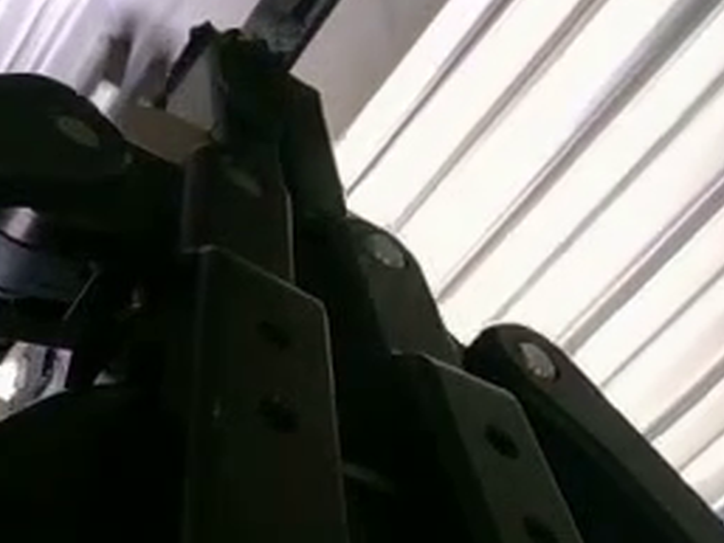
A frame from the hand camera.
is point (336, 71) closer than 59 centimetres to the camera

yes

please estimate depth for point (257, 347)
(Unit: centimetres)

The depth is 8.9 centimetres.

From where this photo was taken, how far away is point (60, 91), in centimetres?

Roughly 11.0 centimetres from the viewpoint.

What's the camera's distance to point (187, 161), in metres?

0.119 metres or so.

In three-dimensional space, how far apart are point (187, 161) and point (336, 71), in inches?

Best guess: 5.7 inches.

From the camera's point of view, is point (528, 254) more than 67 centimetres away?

no

